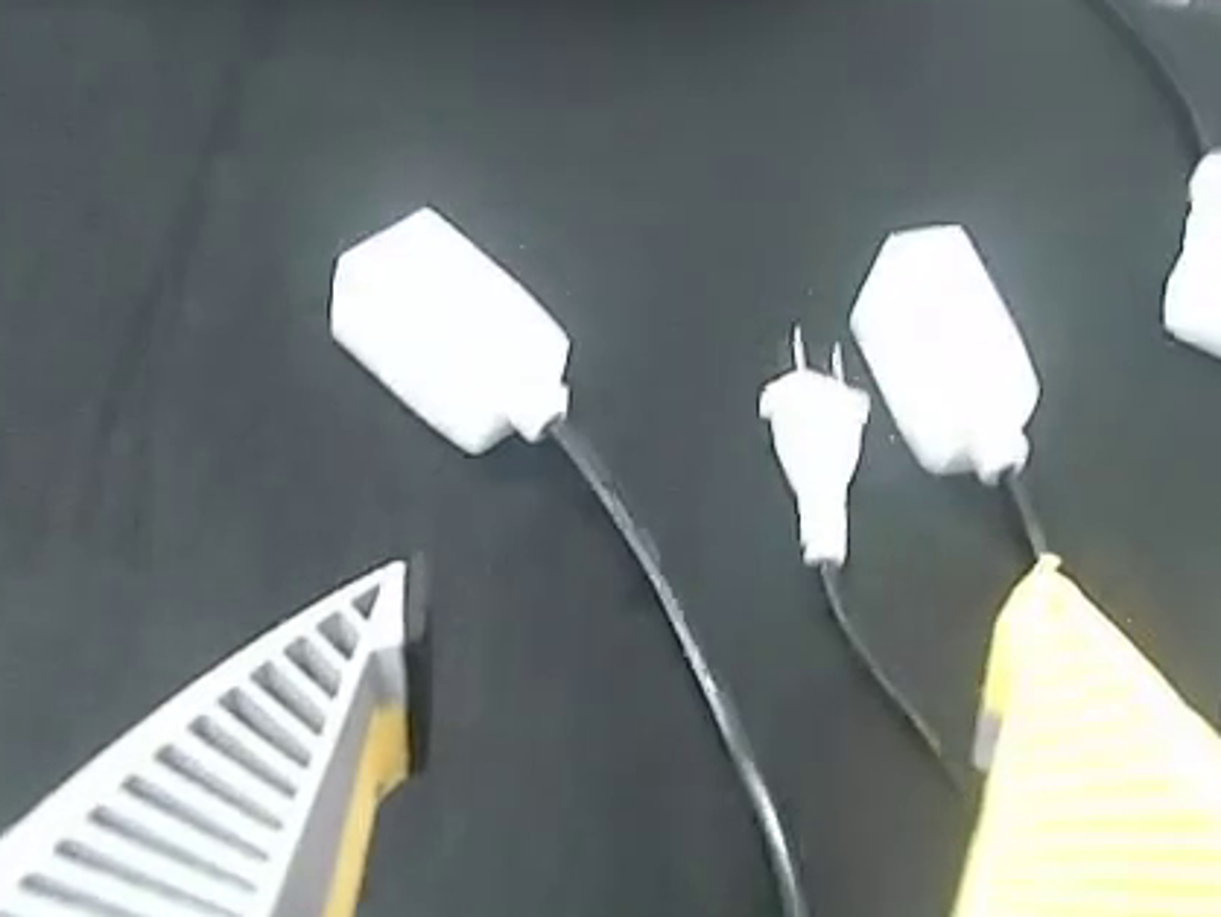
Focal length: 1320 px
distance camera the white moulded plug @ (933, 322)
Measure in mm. I'd estimate 301 millimetres.
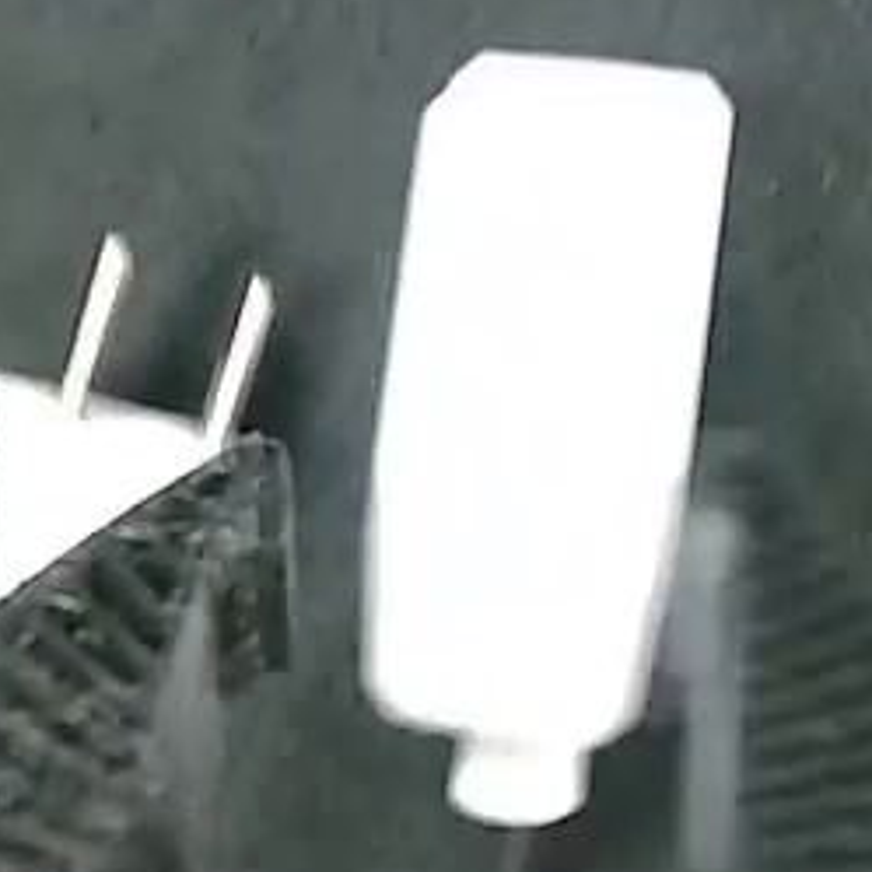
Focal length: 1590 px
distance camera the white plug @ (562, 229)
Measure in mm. I'd estimate 123 millimetres.
